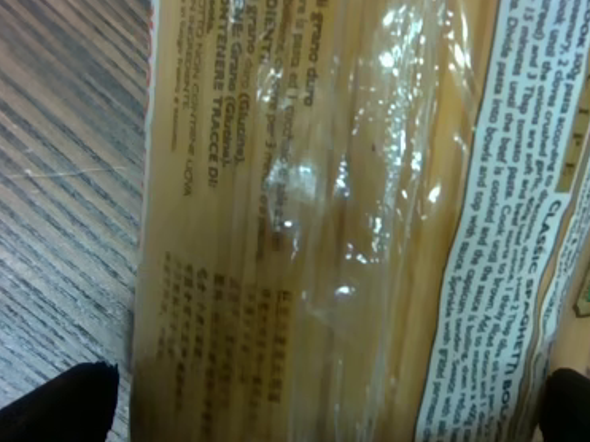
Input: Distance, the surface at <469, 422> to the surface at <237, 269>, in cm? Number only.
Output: 4.4
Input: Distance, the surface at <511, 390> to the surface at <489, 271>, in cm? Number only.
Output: 2.3
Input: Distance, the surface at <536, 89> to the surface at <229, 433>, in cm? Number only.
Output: 6.5
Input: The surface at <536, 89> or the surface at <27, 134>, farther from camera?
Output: surface at <27, 134>
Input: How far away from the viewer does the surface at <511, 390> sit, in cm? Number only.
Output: 8.2
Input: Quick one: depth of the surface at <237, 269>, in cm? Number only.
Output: 7.2
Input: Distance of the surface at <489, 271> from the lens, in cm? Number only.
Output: 7.3
